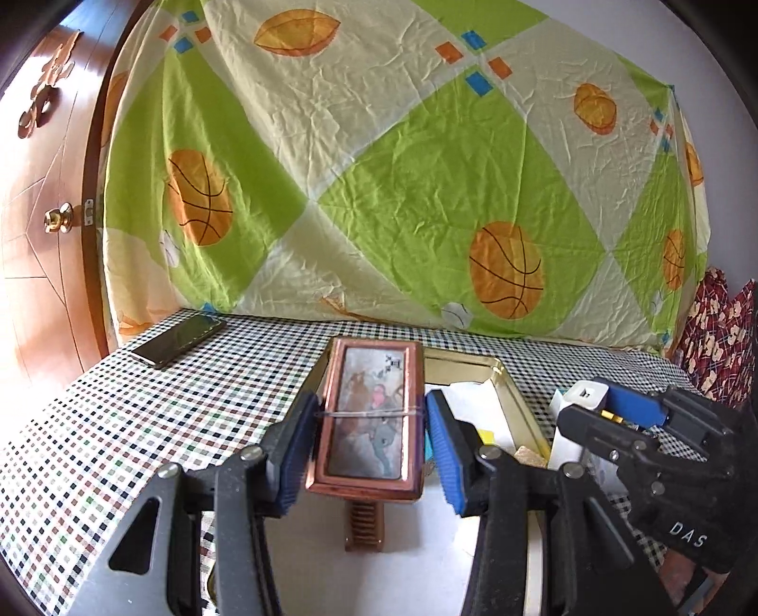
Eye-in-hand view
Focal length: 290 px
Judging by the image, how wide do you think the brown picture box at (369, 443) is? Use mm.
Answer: roughly 39 mm
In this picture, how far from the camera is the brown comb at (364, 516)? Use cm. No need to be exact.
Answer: roughly 15 cm
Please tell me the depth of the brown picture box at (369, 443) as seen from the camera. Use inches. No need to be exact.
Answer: roughly 4 in
